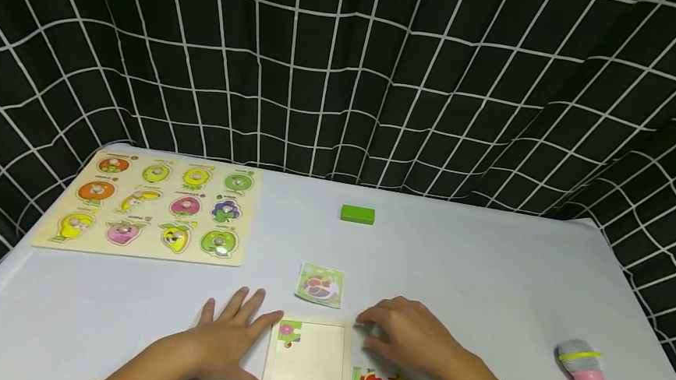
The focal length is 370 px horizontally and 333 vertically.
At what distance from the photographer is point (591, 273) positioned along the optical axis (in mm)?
675

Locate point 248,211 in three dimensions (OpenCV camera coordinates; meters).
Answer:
(-0.152, 0.041, 0.632)

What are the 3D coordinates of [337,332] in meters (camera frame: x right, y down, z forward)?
(-0.001, 0.222, 0.519)

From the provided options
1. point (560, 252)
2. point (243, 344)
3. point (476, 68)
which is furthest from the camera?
point (560, 252)

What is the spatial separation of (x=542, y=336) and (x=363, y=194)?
0.39 meters

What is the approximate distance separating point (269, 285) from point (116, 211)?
0.28m

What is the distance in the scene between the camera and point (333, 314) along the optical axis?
1.764ft

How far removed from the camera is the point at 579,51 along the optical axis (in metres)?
0.50

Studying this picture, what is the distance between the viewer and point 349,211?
0.66 m

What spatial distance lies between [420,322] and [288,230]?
27.6cm

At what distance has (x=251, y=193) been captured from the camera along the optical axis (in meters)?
0.66

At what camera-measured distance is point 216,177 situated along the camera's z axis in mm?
676

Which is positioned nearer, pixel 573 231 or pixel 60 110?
pixel 60 110

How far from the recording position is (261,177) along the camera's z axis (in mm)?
697

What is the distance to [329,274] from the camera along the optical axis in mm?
580

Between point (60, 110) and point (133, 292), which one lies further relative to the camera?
point (60, 110)

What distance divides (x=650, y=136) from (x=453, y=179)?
0.36 m

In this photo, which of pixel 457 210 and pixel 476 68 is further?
pixel 457 210

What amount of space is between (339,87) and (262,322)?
0.39 meters

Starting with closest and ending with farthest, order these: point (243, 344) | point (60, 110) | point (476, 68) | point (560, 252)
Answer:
point (243, 344) → point (476, 68) → point (60, 110) → point (560, 252)

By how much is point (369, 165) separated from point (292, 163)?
0.15 m

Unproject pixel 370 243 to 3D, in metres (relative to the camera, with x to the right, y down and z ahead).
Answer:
(0.056, 0.102, 0.634)

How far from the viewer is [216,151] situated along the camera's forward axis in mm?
704
